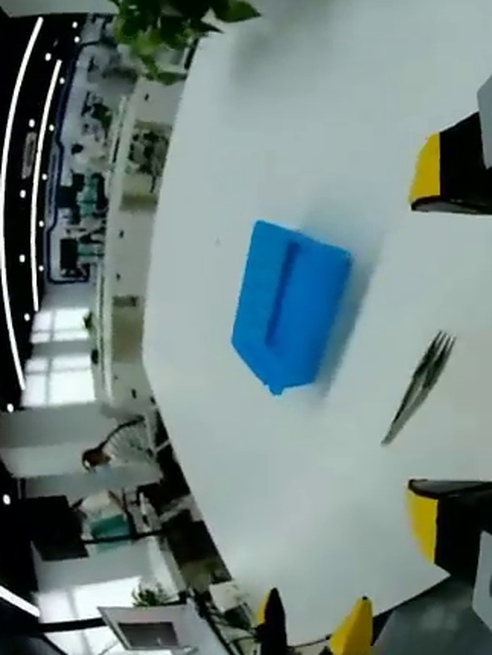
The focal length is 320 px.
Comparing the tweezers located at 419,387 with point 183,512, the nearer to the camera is the tweezers located at 419,387.
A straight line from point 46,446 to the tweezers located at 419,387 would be four hundred fifty-four centimetres long.
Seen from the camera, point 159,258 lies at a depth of ninety-nine centimetres.
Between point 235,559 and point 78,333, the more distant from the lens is point 78,333.
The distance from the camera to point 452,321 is twenty-one centimetres.
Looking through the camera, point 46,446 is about three hundred forty-eight centimetres away.
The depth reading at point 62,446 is three hundred sixty-one centimetres.
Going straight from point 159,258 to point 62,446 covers three hundred eighty-six centimetres.
